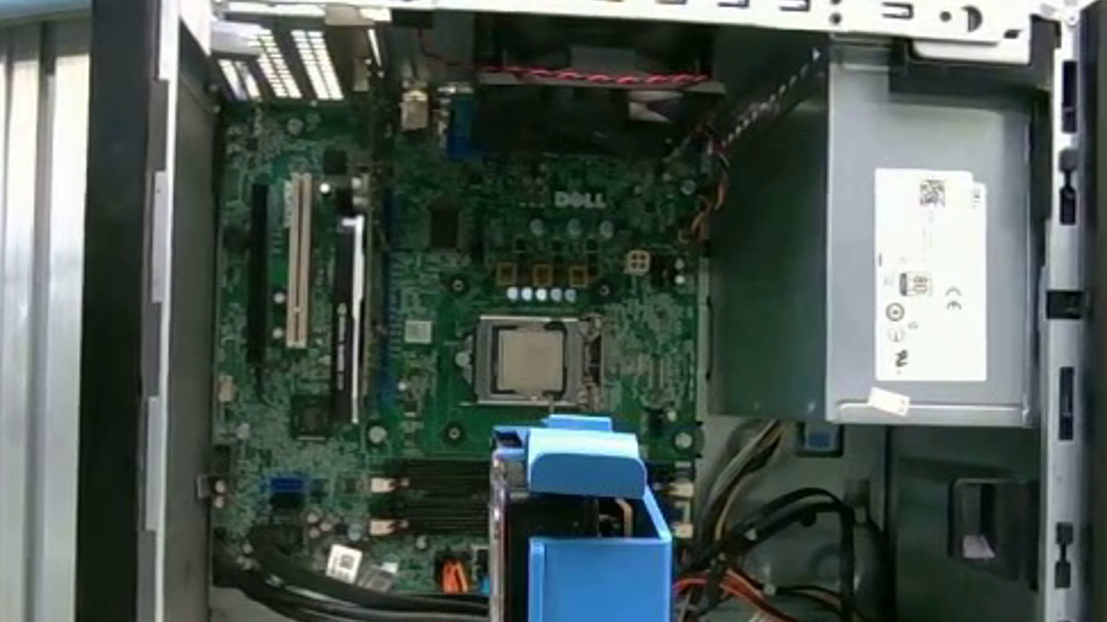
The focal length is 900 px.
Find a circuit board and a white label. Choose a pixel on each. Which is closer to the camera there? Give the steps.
Circuit board: pixel (511, 290), depth ≈ 45.3 cm
White label: pixel (930, 228), depth ≈ 33.1 cm
Depths: 33.1 < 45.3
Answer: white label
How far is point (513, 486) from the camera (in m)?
0.13
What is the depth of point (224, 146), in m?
0.45
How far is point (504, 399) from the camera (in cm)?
45.5
